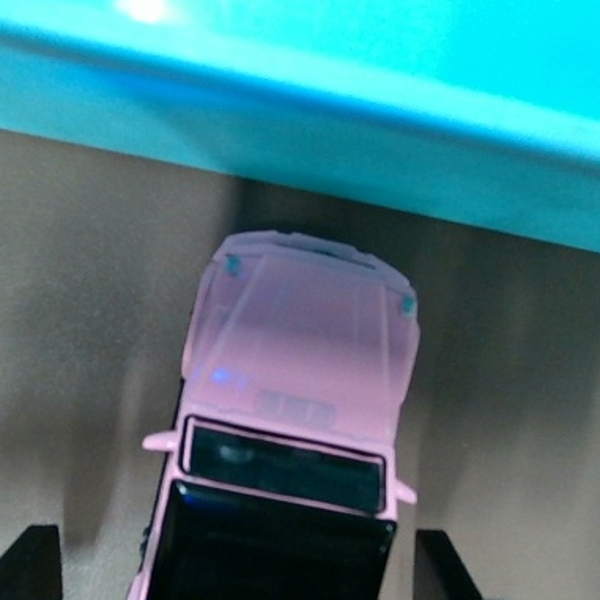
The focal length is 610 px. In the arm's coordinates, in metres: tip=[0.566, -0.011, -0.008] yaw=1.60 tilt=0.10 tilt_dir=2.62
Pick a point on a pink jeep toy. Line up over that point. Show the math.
Pink jeep toy: pixel (252, 594)
Where the gripper would land: (242, 542)
Offset right in the image ≈ 0.003 m
Offset up in the image ≈ 0.010 m (measured in the arm's xy plane; from this camera angle, the point appears below the landing spot)
Image right, in the arm's axes = (cos(yaw), sin(yaw)) = (cos(1.60), sin(1.60)) = (-0.029, 1.000)
Image up, in the arm's axes = (-sin(yaw), cos(yaw)) = (-1.000, -0.029)
Move = offset right × image right + offset up × image up = 0.003 × (-0.029, 1.000) + 0.010 × (-1.000, -0.029) = (-0.010, 0.003) m
Target = tip + move = (0.566, -0.011) + (-0.010, 0.003) = (0.556, -0.008) m
Distance to move = √((-0.010)² + 0.003²) = 0.010 m
Lined up to begin with (within 0.02 m)? 0.010 < 0.02, so yes
